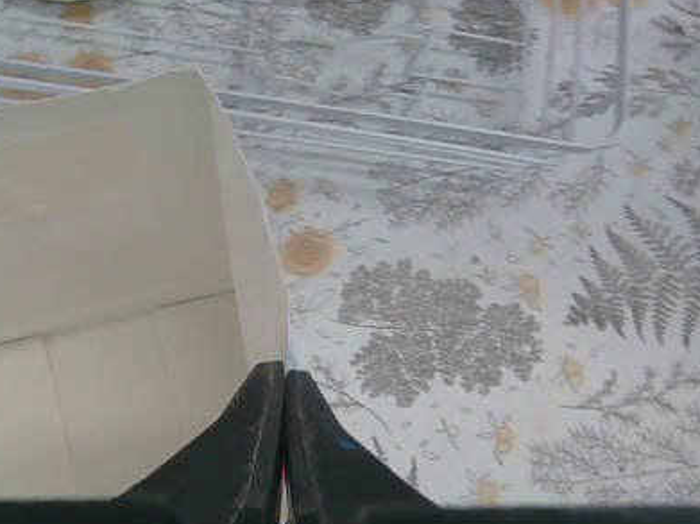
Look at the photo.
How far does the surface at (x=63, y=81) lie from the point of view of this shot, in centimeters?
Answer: about 43cm
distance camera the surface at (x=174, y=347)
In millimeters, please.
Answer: about 333mm
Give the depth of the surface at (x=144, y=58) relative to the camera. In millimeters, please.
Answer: about 440mm
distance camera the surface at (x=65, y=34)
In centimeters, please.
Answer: about 43cm
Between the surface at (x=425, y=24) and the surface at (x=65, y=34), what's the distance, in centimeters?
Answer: about 23cm
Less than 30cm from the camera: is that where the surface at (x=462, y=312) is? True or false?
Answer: false
